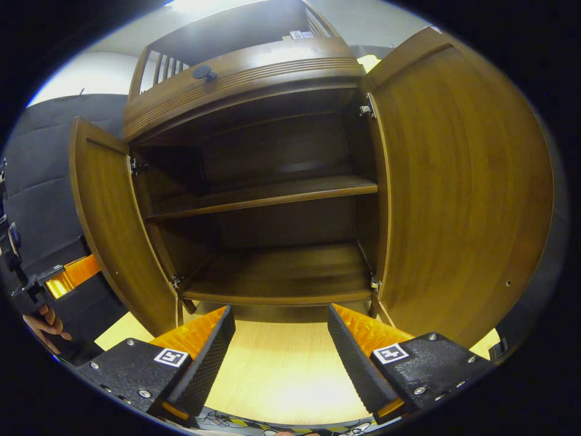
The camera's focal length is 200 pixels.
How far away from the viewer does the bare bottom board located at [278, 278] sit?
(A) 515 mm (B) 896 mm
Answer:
A
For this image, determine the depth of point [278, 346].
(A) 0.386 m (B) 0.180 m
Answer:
A
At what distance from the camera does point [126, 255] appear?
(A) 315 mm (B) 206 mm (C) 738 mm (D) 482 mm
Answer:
A
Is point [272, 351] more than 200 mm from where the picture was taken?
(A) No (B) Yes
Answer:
B
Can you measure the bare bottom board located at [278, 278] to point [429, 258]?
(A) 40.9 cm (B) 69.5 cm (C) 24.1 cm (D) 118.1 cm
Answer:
A
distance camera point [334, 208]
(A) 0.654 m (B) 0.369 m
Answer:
A
